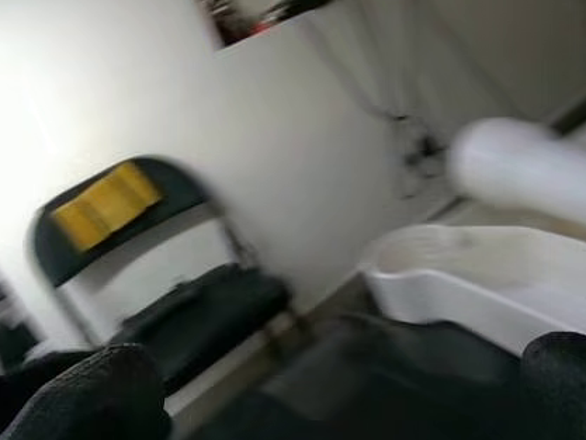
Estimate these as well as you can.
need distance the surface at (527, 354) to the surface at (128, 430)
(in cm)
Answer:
Straight line: 6.7 centimetres.
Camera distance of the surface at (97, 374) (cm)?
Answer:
8.3 centimetres, roughly.
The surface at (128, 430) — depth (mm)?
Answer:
84 millimetres from the camera.
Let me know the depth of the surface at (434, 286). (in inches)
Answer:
It's 13.5 inches away.
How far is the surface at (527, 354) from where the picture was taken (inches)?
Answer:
Around 3.9 inches.
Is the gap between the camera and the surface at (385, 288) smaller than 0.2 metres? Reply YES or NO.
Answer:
NO
